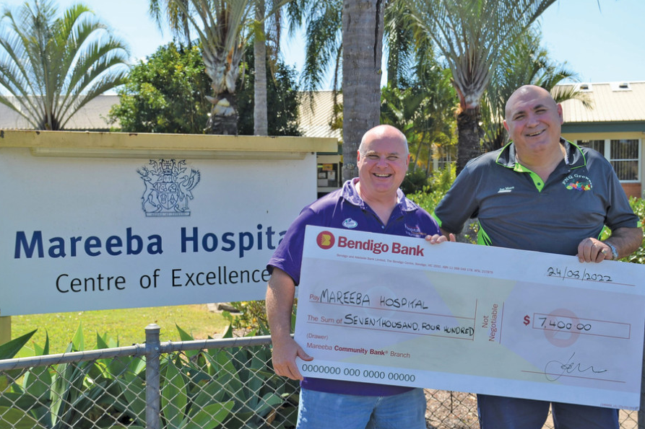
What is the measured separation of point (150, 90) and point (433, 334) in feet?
59.0

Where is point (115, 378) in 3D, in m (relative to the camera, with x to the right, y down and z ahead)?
(-1.12, 0.88, 3.15)

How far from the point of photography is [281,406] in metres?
3.23

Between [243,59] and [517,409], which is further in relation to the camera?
[243,59]

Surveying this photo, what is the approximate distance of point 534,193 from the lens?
8.30 feet

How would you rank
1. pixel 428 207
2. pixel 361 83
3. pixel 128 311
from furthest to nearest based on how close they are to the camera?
pixel 428 207
pixel 128 311
pixel 361 83

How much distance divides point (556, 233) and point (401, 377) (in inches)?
36.4

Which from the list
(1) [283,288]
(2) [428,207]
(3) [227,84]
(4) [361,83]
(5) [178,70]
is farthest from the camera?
(5) [178,70]

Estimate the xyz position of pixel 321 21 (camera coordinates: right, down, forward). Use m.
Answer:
(-0.05, -6.98, 20.98)

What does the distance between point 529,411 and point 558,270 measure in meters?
0.62

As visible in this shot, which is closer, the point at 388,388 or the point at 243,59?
the point at 388,388

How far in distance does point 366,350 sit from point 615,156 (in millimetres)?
22609

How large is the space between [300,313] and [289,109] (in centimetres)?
1966

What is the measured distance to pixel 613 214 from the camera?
2565 millimetres

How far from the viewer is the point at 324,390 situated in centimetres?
232

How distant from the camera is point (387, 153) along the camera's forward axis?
7.72 feet

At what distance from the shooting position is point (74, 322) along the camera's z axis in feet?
24.5

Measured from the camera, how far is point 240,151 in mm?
3998

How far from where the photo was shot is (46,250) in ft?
11.8

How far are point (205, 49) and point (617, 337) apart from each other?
1098cm

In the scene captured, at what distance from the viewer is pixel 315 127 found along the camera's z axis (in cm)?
2691

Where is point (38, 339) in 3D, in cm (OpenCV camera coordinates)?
(-307, 135, 632)

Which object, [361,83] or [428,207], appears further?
[428,207]
